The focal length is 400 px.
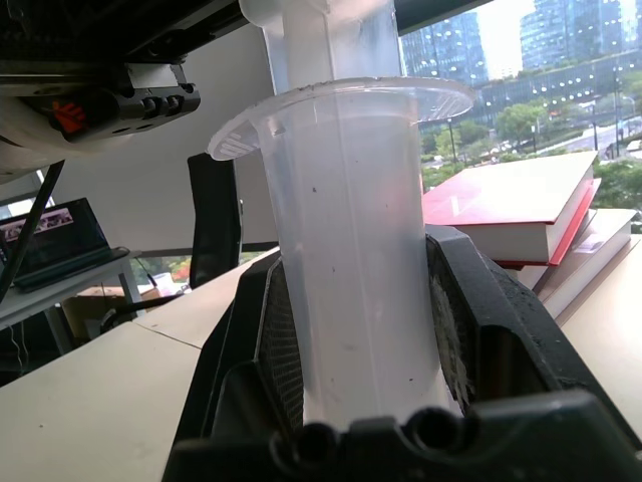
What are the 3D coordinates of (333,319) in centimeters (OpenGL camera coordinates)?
(0.4, -1.6, -8.3)

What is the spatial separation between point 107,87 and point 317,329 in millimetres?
89

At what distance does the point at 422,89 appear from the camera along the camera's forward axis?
7.6cm

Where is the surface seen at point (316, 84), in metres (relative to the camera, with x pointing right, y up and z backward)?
(0.000, 0.029, -0.074)

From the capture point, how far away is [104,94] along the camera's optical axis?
0.111 meters

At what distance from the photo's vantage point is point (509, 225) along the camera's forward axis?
356 millimetres

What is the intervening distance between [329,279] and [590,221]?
557 mm

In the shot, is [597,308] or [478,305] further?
[597,308]

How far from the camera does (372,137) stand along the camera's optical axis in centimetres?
7.7

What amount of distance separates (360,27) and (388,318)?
0.060 metres

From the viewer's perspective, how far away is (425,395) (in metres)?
0.087

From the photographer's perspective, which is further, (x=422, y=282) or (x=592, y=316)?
(x=592, y=316)

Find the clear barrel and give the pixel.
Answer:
(356, 252)

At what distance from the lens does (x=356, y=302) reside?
0.267ft

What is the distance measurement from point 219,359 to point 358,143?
0.154ft

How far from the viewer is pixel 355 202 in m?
0.078

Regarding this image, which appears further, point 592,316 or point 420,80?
point 592,316

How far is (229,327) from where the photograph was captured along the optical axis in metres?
0.071
